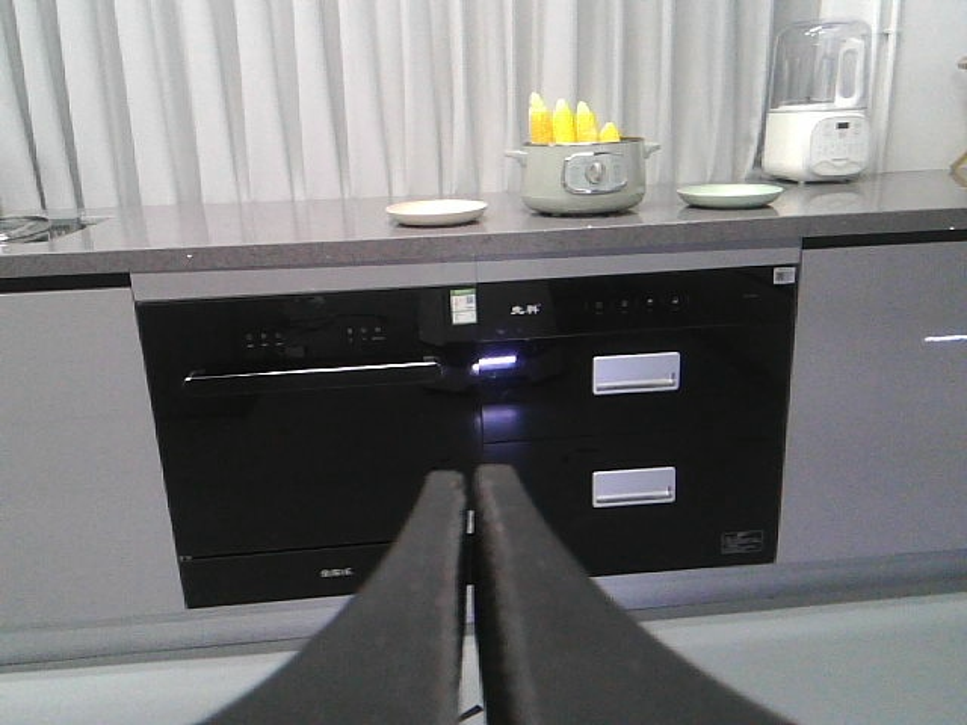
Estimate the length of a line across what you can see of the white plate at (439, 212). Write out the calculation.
Physical size ≈ 17.5 cm
Opposite edges: (387, 212), (482, 212)
Size in pixels = 482 - 387 = 95 px
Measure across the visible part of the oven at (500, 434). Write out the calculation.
Physical size ≈ 115.8 cm
Opposite edges: (160, 454), (785, 419)
Size in pixels = √((785 - 160)² + (454 - 419)²) = 626 px
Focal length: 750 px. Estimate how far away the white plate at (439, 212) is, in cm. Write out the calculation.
Distance from the camera = focal length · physical size / size in pixels = 750 · 17.5 / 95 = 138.2 cm
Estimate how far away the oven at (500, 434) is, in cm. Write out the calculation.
Distance from the camera = focal length · physical size / size in pixels = 750 · 115.8 / 626 = 138.7 cm
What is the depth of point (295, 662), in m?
0.067
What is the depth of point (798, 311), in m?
1.378
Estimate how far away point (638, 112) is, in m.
1.880
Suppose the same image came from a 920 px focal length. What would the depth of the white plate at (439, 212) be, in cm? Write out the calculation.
Distance from the camera = focal length · physical size / size in pixels = 920 · 17.5 / 95 = 169.5 cm
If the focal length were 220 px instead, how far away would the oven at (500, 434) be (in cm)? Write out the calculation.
Distance from the camera = focal length · physical size / size in pixels = 220 · 115.8 / 626 = 40.7 cm
